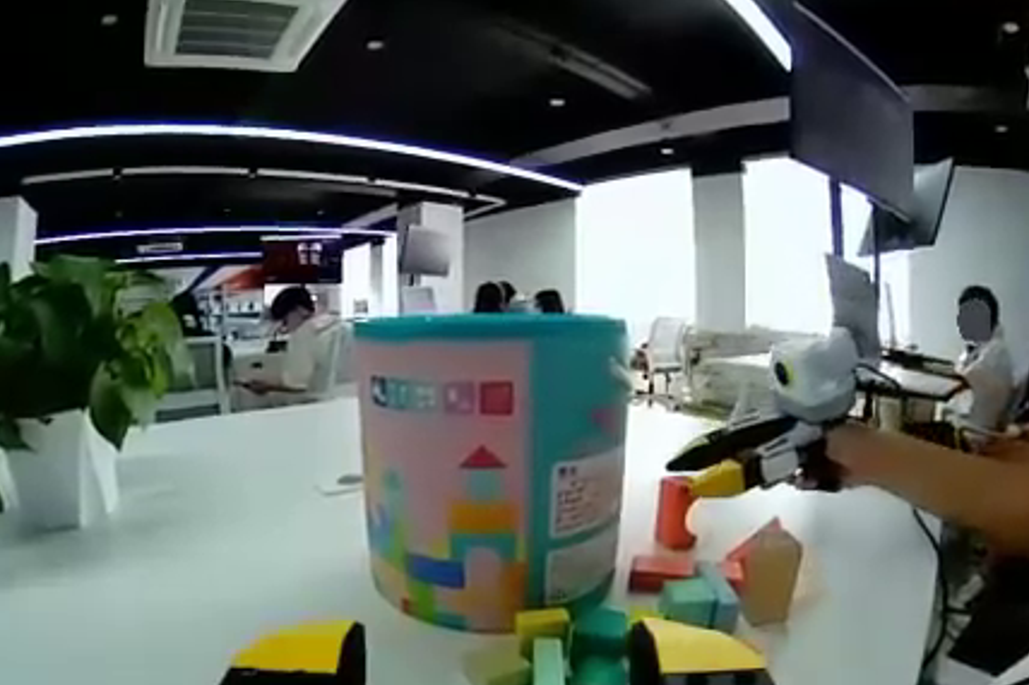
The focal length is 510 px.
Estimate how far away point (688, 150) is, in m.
4.635
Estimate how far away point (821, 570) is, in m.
0.351
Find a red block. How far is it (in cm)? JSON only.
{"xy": [652, 568], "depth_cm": 36.5}
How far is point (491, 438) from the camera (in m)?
0.288
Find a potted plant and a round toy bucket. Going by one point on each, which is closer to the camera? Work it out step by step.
Potted plant: at (80, 376), depth ≈ 38.1 cm
Round toy bucket: at (491, 412), depth ≈ 28.5 cm
Comparison: 28.5 < 38.1
Closer to the camera: round toy bucket
